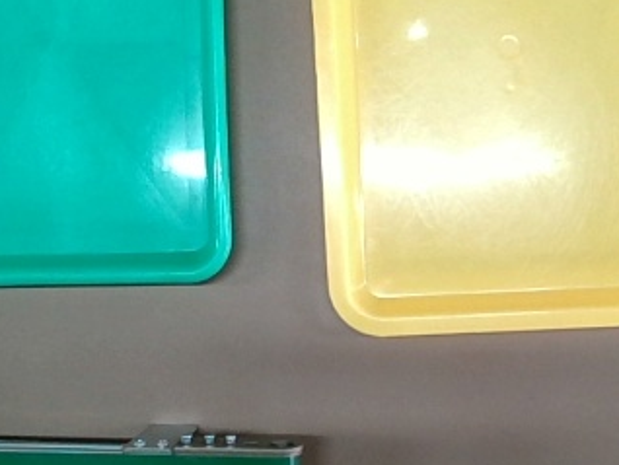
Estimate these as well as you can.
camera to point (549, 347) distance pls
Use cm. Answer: 52.0 centimetres
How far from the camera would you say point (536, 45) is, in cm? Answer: 52.4 centimetres
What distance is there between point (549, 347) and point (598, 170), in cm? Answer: 13.0 centimetres
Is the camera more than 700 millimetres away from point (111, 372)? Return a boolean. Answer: false
